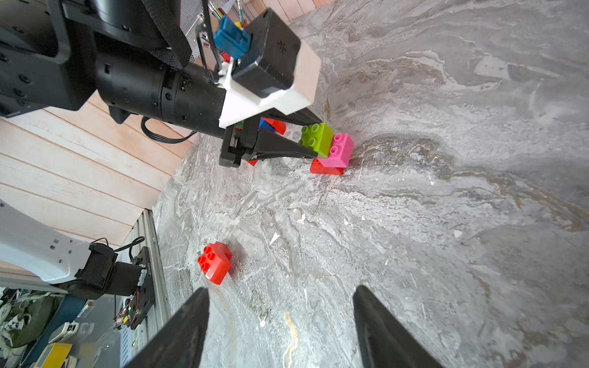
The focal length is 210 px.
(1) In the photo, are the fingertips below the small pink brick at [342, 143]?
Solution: Yes.
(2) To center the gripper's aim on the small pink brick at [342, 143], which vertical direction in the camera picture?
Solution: That's a move up.
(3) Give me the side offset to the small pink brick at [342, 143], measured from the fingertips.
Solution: It's 6.4 centimeters to the right.
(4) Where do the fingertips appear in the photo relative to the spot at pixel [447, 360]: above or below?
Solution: The fingertips appear above the spot at pixel [447, 360] in the photo.
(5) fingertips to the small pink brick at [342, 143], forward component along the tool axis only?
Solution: Close to 16.2 centimeters.
